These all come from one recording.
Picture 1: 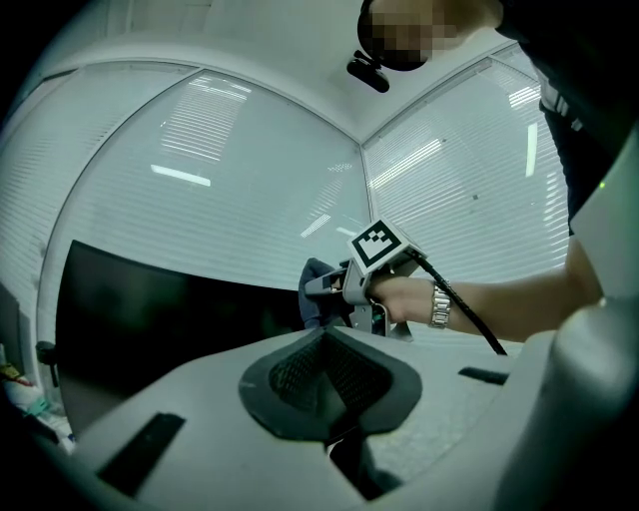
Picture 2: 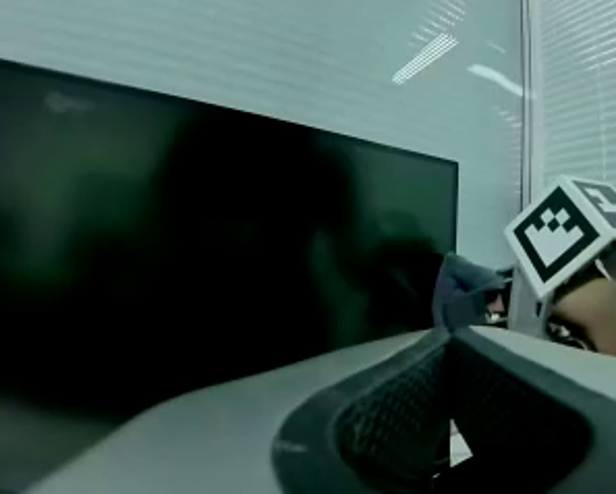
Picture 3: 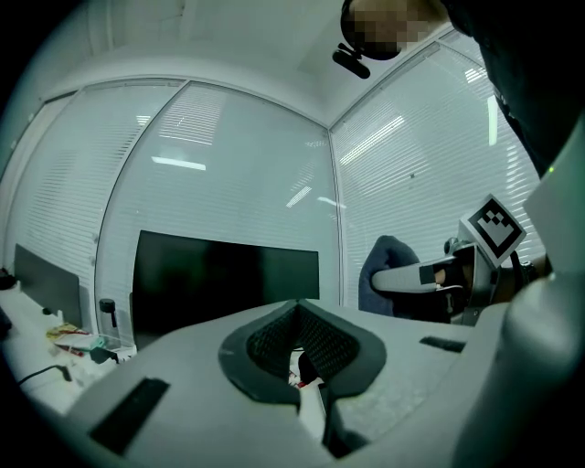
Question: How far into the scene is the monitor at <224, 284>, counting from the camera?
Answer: I'd estimate 37.5 centimetres.

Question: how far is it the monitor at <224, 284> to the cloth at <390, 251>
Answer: Roughly 42.0 centimetres.

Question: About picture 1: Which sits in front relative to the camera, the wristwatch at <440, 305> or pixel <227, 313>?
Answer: The wristwatch at <440, 305>, by the look of it.

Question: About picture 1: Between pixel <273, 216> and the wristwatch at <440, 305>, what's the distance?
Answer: roughly 51.9 centimetres

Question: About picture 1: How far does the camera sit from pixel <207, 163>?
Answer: It's roughly 40.6 centimetres from the lens.

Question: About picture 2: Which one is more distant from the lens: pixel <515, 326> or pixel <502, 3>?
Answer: Pixel <502, 3> is farther.

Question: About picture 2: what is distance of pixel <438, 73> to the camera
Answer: Depth: 49.3 centimetres.

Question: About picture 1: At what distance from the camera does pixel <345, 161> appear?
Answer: I'd estimate 88.6 centimetres.

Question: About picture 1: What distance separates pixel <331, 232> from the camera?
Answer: Estimated at 65.3 centimetres.

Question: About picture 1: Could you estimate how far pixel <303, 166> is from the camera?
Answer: Around 65.7 centimetres.

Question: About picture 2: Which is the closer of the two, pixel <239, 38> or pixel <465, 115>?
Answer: Going with pixel <239, 38>.

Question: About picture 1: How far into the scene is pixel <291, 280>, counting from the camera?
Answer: Roughly 49.4 centimetres.

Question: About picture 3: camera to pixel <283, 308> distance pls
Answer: Close to 9.5 centimetres.

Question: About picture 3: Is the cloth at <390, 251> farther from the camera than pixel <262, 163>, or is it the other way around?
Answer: Pixel <262, 163> is the farther one.

